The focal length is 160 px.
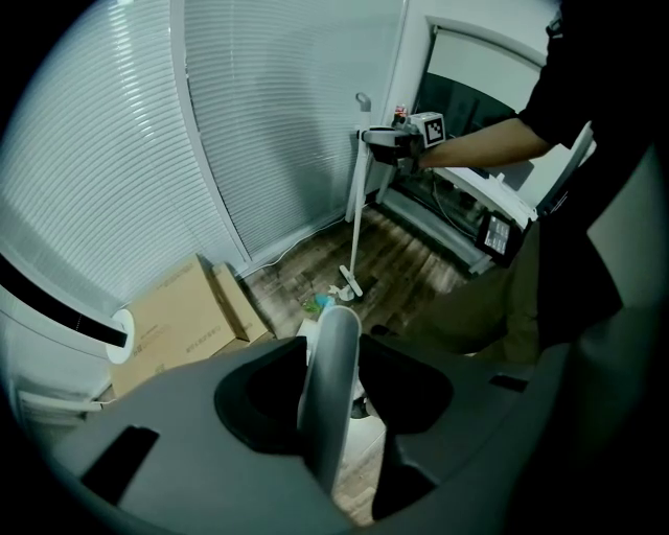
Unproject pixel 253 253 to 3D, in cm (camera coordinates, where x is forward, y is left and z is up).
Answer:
(90.5, 48.5, 6.9)

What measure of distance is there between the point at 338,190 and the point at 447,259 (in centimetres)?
109.6

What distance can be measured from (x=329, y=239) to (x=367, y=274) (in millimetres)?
375

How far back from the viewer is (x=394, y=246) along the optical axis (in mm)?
1208

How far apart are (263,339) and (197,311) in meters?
0.276

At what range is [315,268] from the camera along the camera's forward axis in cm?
101.6

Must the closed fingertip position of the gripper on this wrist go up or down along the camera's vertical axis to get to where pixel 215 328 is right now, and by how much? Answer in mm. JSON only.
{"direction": "down", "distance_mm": 155}

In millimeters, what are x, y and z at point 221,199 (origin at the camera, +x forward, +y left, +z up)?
(549, 465, 274)

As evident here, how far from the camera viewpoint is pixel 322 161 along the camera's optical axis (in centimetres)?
82.6

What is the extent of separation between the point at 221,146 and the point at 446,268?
1.610 m

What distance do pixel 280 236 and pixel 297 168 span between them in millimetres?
436

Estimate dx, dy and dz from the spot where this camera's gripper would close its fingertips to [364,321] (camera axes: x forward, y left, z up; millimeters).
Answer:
(770, -176, -278)

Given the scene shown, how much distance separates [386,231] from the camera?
4.211ft

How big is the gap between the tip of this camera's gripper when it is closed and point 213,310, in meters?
0.546

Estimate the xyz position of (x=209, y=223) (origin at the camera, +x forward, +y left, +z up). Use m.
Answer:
(0.572, 0.535, 0.181)

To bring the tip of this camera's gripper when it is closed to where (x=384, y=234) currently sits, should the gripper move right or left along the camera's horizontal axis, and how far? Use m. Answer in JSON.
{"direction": "right", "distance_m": 0.419}

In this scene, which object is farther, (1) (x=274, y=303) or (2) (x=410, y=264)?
(2) (x=410, y=264)

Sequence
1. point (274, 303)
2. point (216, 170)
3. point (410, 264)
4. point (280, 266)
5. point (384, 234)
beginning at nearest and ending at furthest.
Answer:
point (216, 170), point (274, 303), point (280, 266), point (410, 264), point (384, 234)

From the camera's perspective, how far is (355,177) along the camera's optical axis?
1.002 metres

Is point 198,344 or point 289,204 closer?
point 198,344

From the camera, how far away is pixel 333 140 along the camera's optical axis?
30.43 inches

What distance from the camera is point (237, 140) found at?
0.451 meters

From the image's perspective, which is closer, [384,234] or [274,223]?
[274,223]

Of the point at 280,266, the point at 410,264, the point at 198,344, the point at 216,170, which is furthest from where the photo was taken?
the point at 410,264

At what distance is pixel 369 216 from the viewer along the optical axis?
1.361 meters

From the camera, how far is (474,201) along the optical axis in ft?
5.693

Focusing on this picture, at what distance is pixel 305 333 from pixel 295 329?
6.1cm
